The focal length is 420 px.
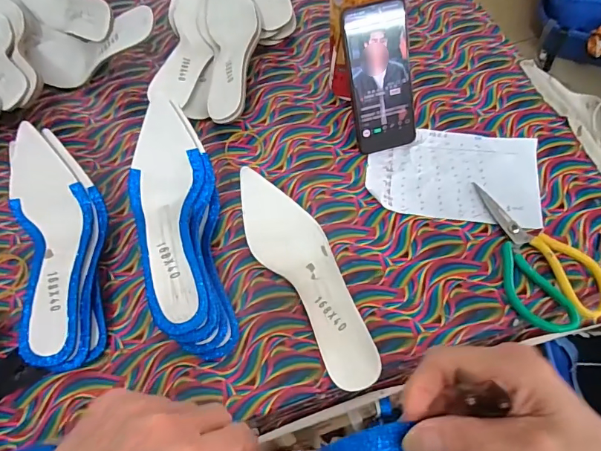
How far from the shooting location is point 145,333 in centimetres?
44.3

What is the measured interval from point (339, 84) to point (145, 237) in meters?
0.323

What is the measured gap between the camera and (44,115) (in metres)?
0.614

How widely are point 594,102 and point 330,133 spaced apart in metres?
0.413

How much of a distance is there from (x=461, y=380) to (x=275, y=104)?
0.472 meters

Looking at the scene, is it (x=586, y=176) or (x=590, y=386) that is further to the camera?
(x=590, y=386)

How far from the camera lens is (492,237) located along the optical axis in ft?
1.596

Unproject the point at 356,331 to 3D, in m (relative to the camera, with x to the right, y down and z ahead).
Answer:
(0.057, 0.107, 0.420)

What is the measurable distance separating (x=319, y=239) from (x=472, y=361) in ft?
0.882

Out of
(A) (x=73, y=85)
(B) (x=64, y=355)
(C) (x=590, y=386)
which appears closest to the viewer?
(B) (x=64, y=355)

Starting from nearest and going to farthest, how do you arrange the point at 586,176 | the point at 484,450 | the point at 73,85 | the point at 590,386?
the point at 484,450
the point at 586,176
the point at 73,85
the point at 590,386

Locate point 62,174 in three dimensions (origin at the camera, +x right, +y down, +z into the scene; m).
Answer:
(-0.264, -0.055, 0.481)

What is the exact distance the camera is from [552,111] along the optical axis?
1.889 feet

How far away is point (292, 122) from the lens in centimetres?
58.7

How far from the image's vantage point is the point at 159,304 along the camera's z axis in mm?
408

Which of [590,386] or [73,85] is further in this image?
[590,386]

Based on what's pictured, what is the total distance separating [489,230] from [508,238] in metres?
0.022

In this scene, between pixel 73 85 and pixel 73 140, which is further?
pixel 73 85

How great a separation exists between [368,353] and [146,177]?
0.993ft

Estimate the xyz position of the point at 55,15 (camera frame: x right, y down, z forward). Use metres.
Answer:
(-0.377, -0.321, 0.682)

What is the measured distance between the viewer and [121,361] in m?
0.432

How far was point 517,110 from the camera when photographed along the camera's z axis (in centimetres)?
58.0

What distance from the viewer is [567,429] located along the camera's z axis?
7.80 inches
